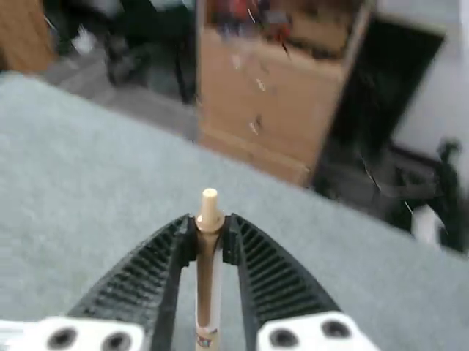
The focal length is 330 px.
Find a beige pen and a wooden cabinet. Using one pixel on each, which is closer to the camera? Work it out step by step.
Beige pen: at (209, 212), depth: about 12.9 cm
Wooden cabinet: at (278, 88), depth: about 121.4 cm
Depths: 12.9 < 121.4
Answer: beige pen
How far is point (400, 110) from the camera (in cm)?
141.4
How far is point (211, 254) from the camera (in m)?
0.139
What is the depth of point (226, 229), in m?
0.131
